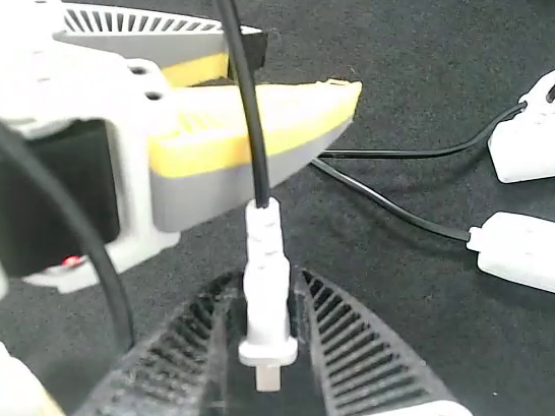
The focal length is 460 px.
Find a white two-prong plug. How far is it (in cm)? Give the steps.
Pixel: (266, 319)
Endpoints: (268, 206), (268, 391)
Span in pixels = 391 - 206 = 185 px
Physical span ≈ 4.9 cm
Depth = focal length × physical span / span in pixels = 460 × 4.9 / 185 = 12.2 cm
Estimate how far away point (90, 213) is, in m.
0.094
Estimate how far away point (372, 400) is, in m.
0.085
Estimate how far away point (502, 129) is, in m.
0.247
